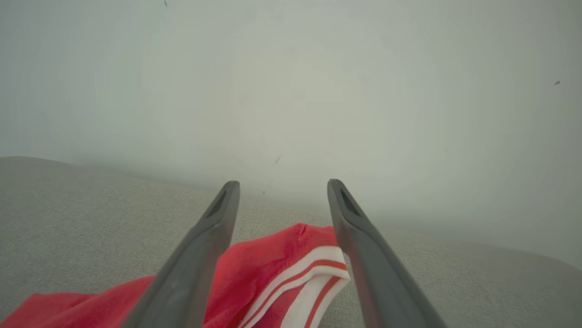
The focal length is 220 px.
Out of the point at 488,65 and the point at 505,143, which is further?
the point at 505,143

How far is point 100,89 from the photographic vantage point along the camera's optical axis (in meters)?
0.419

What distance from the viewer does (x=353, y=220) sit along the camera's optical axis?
0.084 m

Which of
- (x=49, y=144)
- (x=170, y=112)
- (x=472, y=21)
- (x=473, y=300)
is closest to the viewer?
(x=473, y=300)

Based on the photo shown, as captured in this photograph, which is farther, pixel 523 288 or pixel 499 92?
pixel 499 92

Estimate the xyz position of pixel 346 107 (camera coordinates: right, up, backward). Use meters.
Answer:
(0.083, 0.116, -0.344)

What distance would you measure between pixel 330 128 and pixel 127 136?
0.433 meters

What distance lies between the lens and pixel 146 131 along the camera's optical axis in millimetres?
451

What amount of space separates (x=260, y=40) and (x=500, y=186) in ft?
1.474

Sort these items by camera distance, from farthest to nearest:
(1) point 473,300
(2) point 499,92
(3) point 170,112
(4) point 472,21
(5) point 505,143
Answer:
(3) point 170,112, (5) point 505,143, (2) point 499,92, (4) point 472,21, (1) point 473,300

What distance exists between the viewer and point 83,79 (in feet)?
1.364

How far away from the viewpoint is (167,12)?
32.4 centimetres

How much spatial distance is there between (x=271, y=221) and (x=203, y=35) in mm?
301

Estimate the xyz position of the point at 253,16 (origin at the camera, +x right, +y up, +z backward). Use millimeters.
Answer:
(-56, 232, -305)

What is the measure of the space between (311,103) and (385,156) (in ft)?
0.504

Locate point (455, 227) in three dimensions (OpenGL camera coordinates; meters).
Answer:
(0.314, -0.088, -0.419)

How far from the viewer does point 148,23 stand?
0.338 m

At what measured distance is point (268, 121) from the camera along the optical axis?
0.385m

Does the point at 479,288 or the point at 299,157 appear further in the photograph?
the point at 299,157

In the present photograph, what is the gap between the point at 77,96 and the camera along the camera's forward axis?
0.440 metres

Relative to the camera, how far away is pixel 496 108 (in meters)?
0.298

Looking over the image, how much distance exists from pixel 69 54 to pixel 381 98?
575 mm

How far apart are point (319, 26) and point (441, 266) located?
33.3 cm
